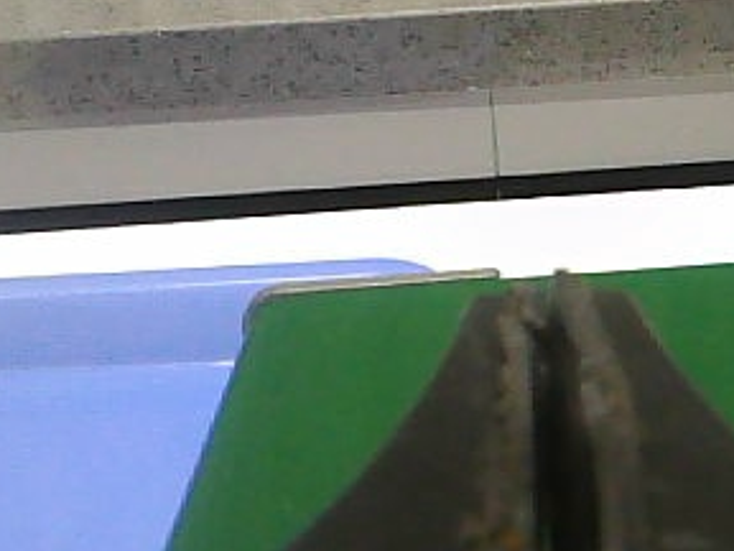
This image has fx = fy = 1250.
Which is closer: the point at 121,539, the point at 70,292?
The point at 121,539.

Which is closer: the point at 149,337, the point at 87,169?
The point at 149,337.

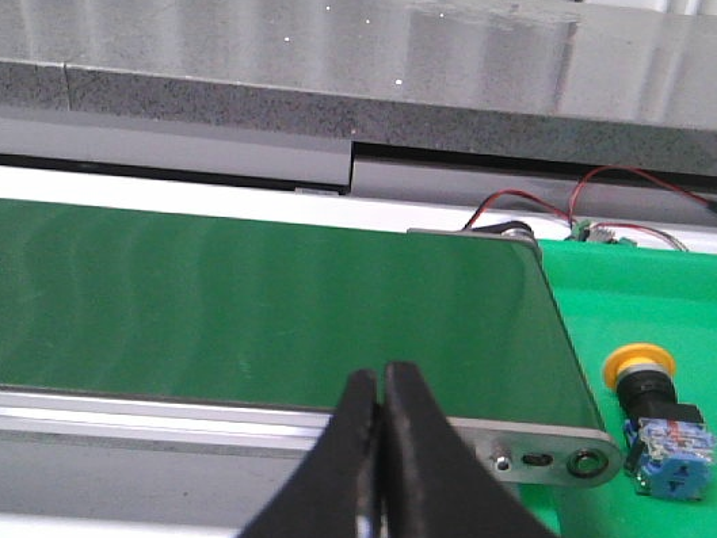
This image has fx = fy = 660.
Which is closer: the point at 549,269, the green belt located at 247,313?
The green belt located at 247,313.

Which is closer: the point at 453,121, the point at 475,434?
The point at 475,434.

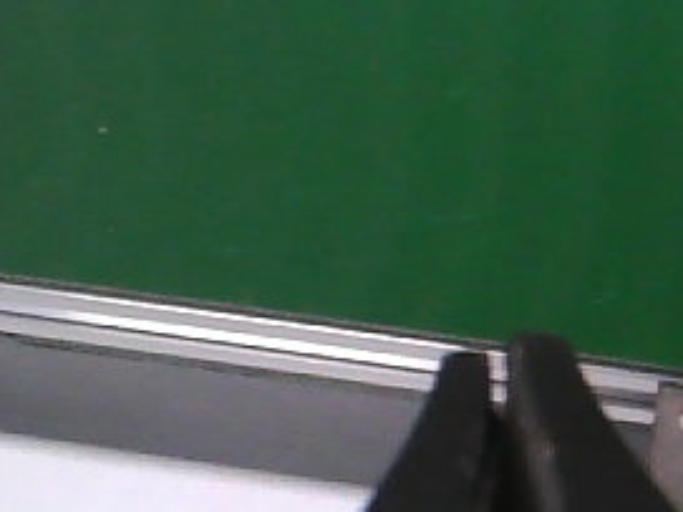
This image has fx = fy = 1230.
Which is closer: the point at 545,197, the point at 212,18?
The point at 545,197.

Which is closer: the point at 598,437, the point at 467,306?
The point at 598,437.

